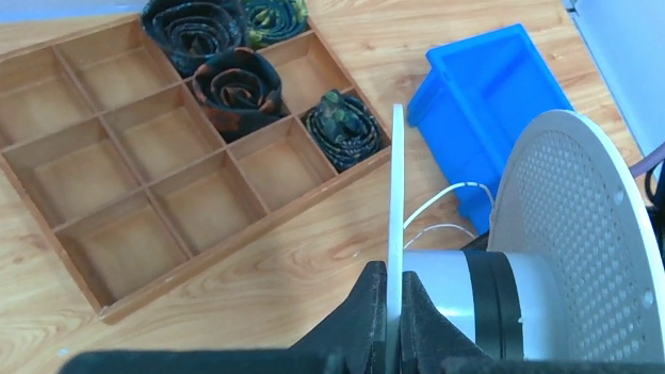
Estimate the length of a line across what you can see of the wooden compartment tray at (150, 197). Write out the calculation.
Actual size ≈ 26.6 cm
Edge pixels: (117, 21), (248, 242)
Apparent size = √((248 − 117)² + (242 − 21)²) = 257 px
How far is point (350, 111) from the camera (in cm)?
51.1
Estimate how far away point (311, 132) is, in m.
0.51
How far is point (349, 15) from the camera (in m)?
0.63
